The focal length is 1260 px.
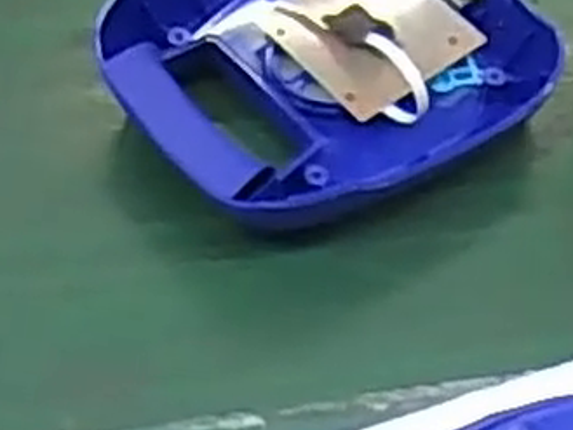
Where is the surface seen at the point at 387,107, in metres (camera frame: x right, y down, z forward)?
(0.045, -0.048, 0.556)

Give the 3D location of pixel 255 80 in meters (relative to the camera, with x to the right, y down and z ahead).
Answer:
(-0.014, -0.061, 0.568)

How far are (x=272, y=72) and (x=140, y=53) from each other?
0.06 meters

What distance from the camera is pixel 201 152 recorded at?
20.40 inches

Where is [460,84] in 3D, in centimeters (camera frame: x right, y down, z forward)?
(8.1, -6.1, 58.1)

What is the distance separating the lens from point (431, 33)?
58.2cm

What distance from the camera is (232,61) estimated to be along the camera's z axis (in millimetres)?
572

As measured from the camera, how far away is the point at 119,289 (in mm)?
522

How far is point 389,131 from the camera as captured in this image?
561 mm

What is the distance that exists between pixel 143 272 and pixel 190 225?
0.03 meters

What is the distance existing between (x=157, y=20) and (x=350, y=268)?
14.6 centimetres

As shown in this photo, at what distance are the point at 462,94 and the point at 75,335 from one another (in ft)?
0.68

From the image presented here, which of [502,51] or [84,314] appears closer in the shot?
[84,314]

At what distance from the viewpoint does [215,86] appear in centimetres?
58.6

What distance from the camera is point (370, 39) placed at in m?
0.55

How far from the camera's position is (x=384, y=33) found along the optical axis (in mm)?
558

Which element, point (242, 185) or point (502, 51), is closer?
point (242, 185)

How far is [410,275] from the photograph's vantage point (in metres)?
0.53

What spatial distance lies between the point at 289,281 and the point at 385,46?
0.11 metres

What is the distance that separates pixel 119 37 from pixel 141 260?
0.10 meters
